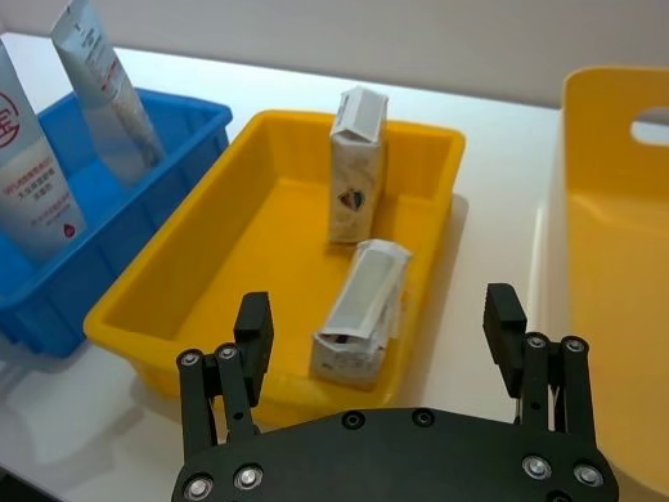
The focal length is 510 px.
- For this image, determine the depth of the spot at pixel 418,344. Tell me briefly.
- The range from the camera to the spot at pixel 418,344 is 34.2 cm.
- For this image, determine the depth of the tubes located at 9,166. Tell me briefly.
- The range from the camera to the tubes located at 9,166 is 32.7 cm.
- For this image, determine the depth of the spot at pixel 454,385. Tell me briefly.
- The range from the camera to the spot at pixel 454,385 is 32.0 cm.
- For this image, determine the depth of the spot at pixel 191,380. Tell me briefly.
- The range from the camera to the spot at pixel 191,380 is 15.1 cm.
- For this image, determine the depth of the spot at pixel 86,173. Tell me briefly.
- The range from the camera to the spot at pixel 86,173 is 50.1 cm.
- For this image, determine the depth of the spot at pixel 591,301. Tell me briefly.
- The range from the camera to the spot at pixel 591,301 is 35.2 cm.
